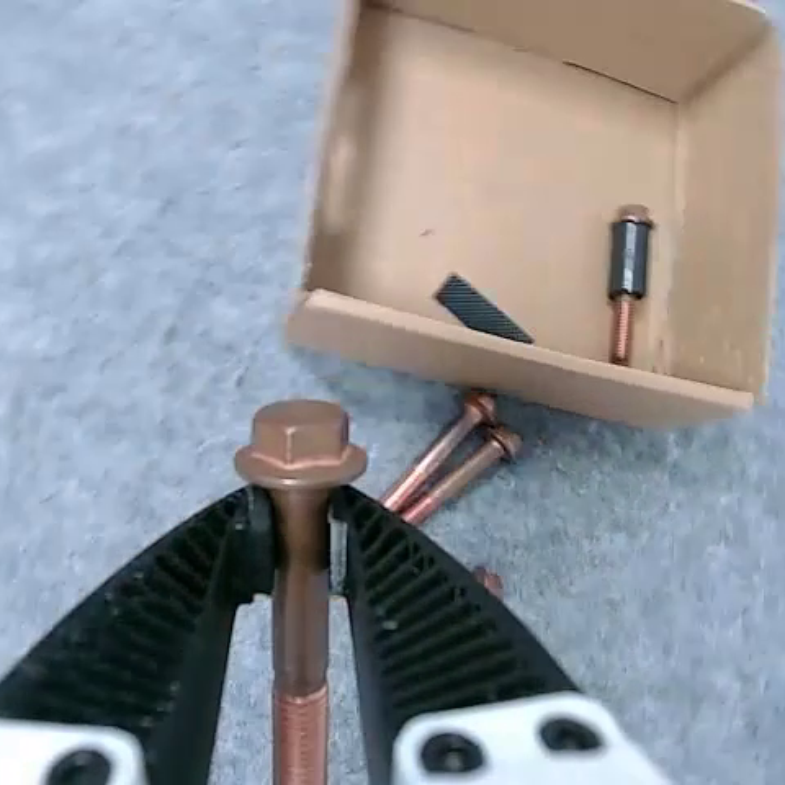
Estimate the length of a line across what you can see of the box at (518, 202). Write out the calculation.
Physical size ≈ 19.0 cm
Endpoints: (316, 190), (777, 218)
Size in pixels = √((777 − 316)² + (218 − 190)²) = 462 px
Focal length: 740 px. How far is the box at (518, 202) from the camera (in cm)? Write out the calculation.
Depth = focal length × physical size / size in pixels = 740 × 19.0 / 462 = 30.4 cm
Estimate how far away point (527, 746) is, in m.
0.07
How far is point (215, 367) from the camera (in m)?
0.31
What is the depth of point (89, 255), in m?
0.31
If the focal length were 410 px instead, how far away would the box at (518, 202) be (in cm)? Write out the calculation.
Depth = focal length × physical size / size in pixels = 410 × 19.0 / 462 = 16.9 cm
